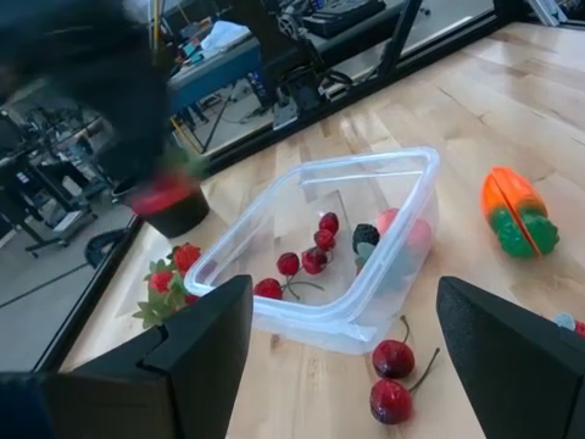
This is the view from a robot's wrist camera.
Of point column 564, row 92 and point column 414, row 353, which lies nearer to the camera?
Answer: point column 414, row 353
How far off is point column 328, row 24 from whoever took this picture? Give it in cm. Digits only.
Answer: 89.7
What is the distance between point column 62, row 188 and point column 389, row 32, measured point to point? Give it in cm. Digits only.
Answer: 380.7
How much farther into the scene does point column 494, row 48 lie than point column 356, row 381? Give it in cm. Digits only.
Answer: 34.3
Taking point column 389, row 32 as the closer one, how much farther is point column 62, row 188? Give it in cm. Digits only.
Answer: 295.3
Any idea how far point column 414, row 353 is from point column 328, row 24? Give it in cm. Digits only.
Answer: 84.1
Distance between point column 494, row 48 and point column 356, row 381 please
Give it in cm. Digits only.
Answer: 56.8
